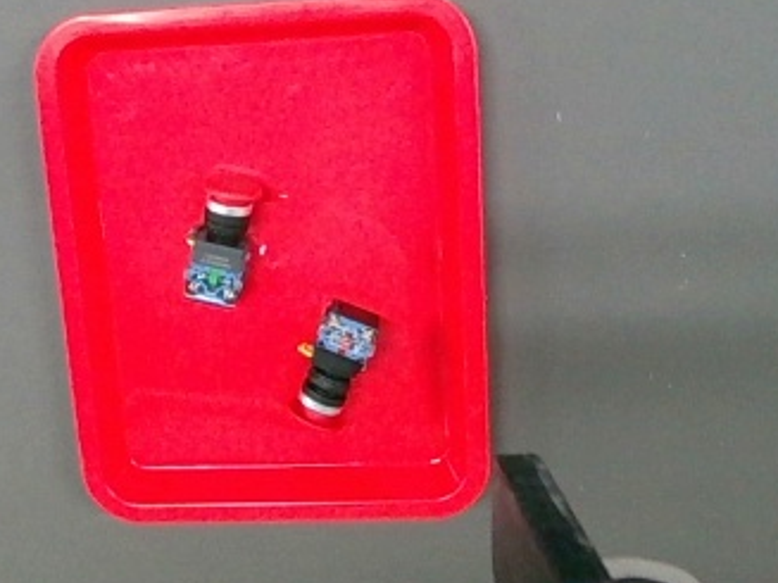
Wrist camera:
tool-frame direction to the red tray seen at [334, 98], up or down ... up
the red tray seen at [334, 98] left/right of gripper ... right
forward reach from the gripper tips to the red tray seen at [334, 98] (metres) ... 0.417
